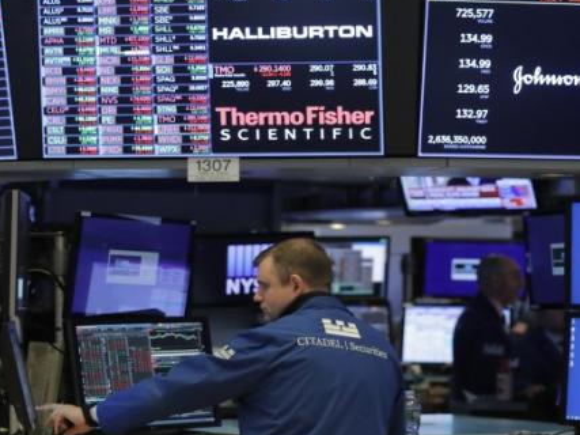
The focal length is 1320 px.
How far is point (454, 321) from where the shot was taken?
984cm

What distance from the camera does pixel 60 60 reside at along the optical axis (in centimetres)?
433

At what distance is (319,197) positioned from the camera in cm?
1363

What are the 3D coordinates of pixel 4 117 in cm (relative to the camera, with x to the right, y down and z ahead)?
(-94, -33, 439)

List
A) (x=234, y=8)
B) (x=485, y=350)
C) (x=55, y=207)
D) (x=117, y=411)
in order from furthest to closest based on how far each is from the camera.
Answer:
(x=55, y=207), (x=485, y=350), (x=234, y=8), (x=117, y=411)

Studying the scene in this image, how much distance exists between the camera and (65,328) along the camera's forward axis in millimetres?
4132

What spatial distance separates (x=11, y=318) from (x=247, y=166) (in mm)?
895

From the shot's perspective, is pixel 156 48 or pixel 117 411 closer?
pixel 117 411

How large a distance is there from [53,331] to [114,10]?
1.08 m

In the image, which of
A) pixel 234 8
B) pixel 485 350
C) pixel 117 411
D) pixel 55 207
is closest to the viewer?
pixel 117 411

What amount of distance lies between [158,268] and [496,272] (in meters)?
3.02

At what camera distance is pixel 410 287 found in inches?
396

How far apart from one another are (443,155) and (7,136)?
1.44 m

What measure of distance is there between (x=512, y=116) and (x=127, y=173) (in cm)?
128

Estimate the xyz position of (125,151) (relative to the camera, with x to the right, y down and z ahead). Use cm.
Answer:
(-54, -21, 432)

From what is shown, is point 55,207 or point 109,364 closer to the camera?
point 109,364

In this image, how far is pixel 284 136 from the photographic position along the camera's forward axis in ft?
13.9

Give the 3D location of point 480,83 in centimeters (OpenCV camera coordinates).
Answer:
(61, -43, 425)

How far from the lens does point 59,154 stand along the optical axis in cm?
436

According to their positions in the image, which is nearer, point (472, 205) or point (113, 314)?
point (113, 314)

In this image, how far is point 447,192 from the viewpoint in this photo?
7.02 m

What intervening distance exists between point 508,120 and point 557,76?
21 cm

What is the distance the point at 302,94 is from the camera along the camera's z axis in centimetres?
422
